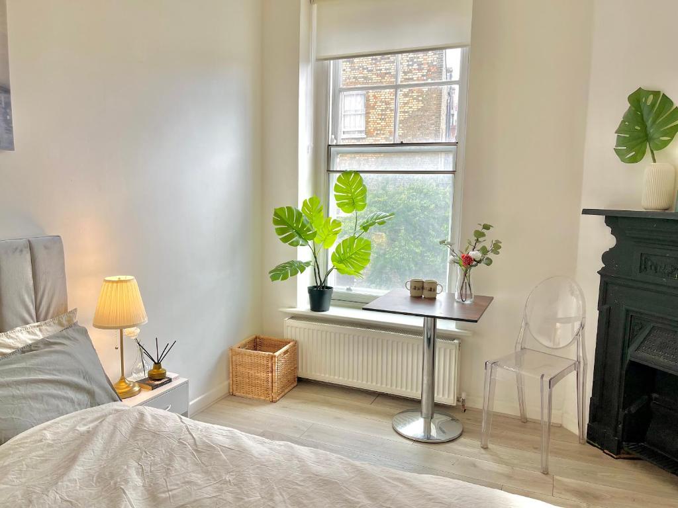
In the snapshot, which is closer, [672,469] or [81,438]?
[81,438]

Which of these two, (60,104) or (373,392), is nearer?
(60,104)

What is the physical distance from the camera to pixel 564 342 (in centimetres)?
287

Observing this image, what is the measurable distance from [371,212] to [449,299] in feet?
3.40

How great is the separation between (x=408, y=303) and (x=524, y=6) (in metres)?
2.00

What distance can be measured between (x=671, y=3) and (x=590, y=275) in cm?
151

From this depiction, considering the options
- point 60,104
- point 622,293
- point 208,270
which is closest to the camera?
point 60,104

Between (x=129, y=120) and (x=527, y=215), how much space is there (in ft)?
8.01

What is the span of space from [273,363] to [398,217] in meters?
1.43

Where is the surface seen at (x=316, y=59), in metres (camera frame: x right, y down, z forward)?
(-0.17, -1.52, 3.71)

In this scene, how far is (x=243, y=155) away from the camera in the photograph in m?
3.51

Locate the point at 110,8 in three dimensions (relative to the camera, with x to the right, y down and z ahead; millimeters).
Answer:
(-1127, -1212, 2359)

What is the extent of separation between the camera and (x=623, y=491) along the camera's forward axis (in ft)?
7.88

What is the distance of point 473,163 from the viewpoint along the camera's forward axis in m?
3.20

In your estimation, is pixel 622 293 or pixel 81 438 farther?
pixel 622 293

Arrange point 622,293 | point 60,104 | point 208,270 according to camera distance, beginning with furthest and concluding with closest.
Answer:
point 208,270 → point 622,293 → point 60,104

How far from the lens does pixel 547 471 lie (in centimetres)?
256

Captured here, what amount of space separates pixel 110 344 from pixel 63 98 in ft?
4.03

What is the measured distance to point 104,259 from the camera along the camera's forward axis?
243 centimetres

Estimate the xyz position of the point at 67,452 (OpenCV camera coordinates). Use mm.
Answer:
(-852, 625, 1500)

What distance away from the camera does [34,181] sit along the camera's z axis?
206 cm

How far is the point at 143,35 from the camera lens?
2.56 m

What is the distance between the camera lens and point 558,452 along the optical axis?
279 centimetres
